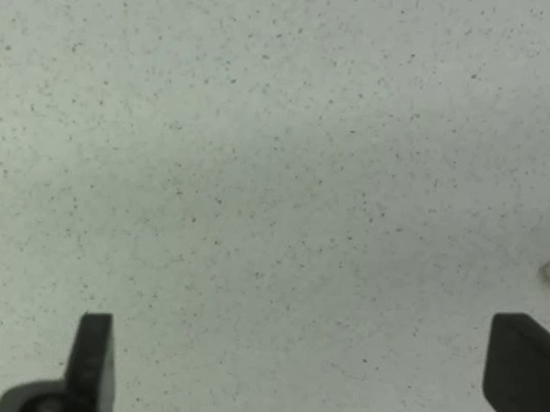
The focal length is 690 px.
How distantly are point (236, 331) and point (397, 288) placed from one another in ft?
0.318

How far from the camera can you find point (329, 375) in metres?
0.434

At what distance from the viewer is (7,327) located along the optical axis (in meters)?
0.381

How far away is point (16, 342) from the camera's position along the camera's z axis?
1.263 feet

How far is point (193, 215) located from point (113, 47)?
100mm

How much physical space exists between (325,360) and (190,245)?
114 mm

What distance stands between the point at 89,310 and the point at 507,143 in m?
0.248

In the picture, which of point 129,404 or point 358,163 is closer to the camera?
point 358,163

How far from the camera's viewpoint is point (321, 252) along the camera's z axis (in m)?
0.403

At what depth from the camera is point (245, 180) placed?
380 millimetres

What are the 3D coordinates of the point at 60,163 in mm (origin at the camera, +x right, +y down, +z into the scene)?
(-113, -23, 356)

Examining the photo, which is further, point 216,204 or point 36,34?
point 216,204

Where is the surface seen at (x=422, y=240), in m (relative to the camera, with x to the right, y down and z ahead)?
(0.082, 0.020, 0.413)

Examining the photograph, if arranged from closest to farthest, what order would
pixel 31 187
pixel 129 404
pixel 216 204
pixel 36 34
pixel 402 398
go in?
pixel 36 34
pixel 31 187
pixel 216 204
pixel 129 404
pixel 402 398

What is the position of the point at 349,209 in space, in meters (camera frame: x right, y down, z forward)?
(0.040, 0.002, 0.398)

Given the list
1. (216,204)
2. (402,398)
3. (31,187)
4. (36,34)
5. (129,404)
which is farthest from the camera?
(402,398)

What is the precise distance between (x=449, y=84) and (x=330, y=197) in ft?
0.272

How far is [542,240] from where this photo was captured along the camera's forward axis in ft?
1.402

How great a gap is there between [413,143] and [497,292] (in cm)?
11.1

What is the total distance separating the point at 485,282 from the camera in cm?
43.0

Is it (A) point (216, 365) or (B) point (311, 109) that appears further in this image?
(A) point (216, 365)

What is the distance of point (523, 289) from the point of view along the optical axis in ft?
1.432

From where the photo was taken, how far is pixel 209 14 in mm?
348
